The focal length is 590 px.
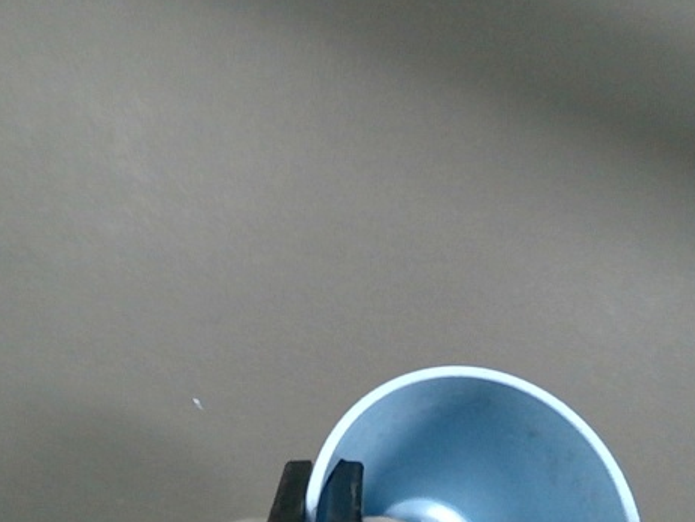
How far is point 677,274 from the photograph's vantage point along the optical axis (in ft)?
1.424

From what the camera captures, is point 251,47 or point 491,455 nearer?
point 491,455

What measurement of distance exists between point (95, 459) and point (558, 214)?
0.362 meters

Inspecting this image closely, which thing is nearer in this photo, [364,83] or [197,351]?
[197,351]

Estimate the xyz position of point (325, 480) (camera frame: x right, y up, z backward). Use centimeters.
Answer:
(-0.6, -5.7, -14.7)

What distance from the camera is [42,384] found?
0.372 meters

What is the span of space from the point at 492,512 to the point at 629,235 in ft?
1.040

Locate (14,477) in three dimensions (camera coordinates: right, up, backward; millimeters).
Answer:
(-210, -137, -361)

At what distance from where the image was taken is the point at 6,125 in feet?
1.294

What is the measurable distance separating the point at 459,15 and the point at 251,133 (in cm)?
18.0

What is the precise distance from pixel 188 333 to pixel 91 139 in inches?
5.75

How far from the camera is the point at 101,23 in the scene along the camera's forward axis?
412 mm

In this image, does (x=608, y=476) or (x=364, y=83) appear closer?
(x=608, y=476)

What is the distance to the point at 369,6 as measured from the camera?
1.433ft

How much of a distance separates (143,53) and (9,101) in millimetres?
93

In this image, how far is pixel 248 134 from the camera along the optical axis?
41.2cm

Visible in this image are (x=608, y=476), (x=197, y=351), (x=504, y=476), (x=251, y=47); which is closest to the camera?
(x=608, y=476)

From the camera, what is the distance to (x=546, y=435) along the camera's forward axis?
0.506ft

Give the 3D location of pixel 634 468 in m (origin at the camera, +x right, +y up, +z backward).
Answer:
(0.208, -0.151, -0.408)

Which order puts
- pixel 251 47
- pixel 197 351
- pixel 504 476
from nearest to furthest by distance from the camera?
pixel 504 476
pixel 197 351
pixel 251 47

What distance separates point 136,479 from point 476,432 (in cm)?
27.9

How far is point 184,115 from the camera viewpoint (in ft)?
1.342

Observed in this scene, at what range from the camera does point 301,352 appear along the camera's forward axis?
0.394 metres
